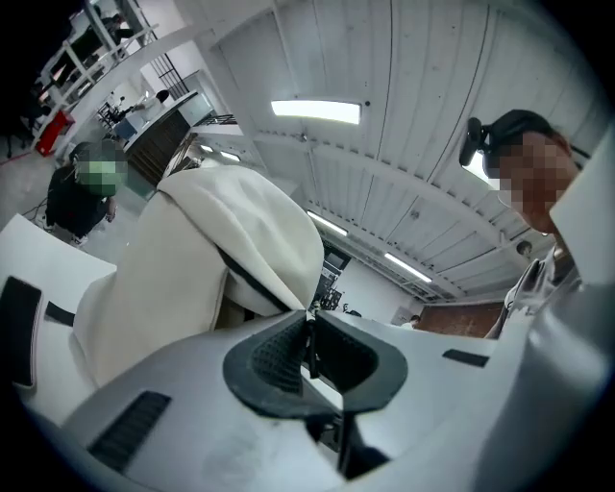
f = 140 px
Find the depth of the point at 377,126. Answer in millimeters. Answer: 1310 millimeters
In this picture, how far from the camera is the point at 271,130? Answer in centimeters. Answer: 241.2 centimeters
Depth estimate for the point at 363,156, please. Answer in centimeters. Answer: 177.5 centimeters
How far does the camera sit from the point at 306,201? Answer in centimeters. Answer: 409.4 centimeters
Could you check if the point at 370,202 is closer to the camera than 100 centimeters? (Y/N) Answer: N
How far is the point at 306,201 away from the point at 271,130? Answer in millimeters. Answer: 2084 millimeters
